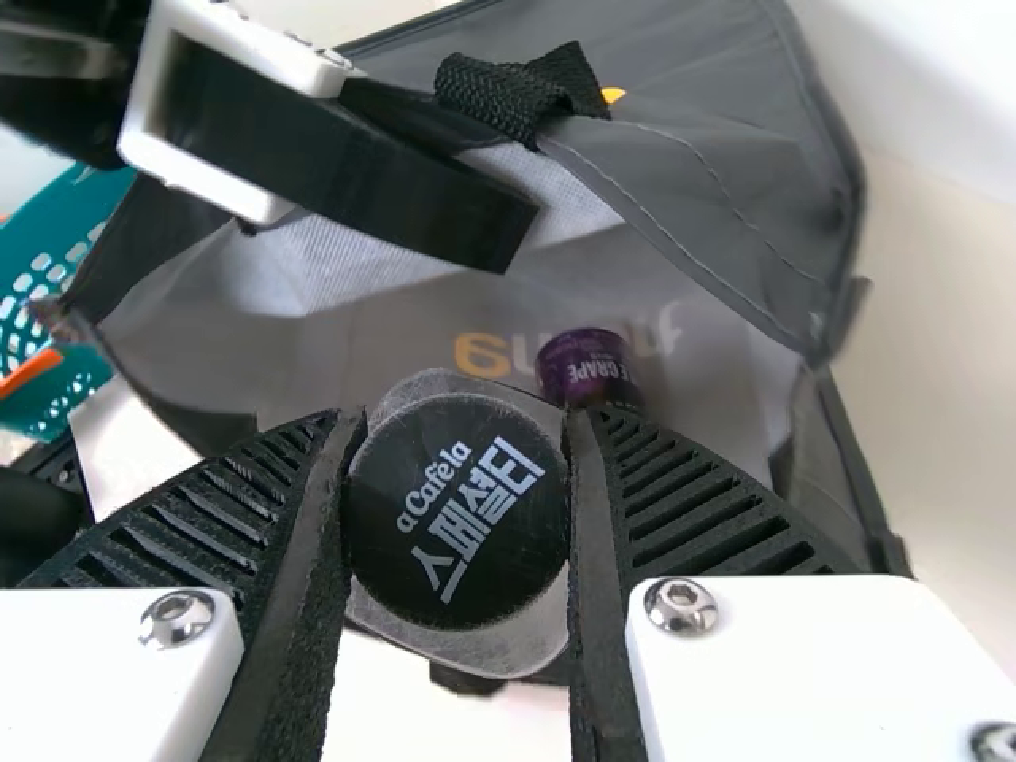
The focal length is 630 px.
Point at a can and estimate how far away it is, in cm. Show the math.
Position in the image: (588, 362)
Edge pixels: (535, 368), (627, 366)
Size in pixels = √((627 − 535)² + (368 − 366)²) = 92 px
True size ≈ 5.0 cm
Depth = focal length × true size / size in pixels = 630 × 5.0 / 92 = 34.2 cm
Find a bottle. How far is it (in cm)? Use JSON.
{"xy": [456, 518], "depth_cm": 9.9}
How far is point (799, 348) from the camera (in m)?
0.13
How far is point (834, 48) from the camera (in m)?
0.39
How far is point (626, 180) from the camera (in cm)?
14.1
